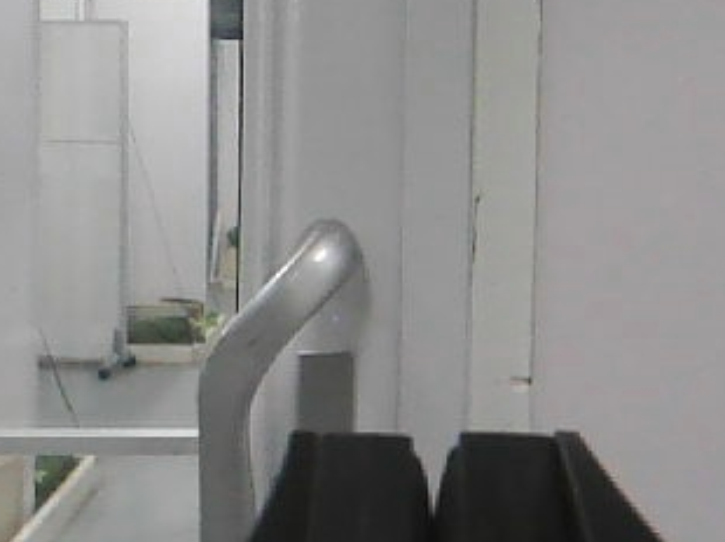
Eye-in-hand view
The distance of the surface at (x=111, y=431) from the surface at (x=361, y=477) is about 0.453 m.
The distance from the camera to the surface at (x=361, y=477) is 0.107 m.
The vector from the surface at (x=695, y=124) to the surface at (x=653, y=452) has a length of 0.162 m.
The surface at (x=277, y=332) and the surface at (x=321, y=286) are 0.030 m apart.
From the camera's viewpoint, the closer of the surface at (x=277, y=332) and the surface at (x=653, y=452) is the surface at (x=277, y=332).
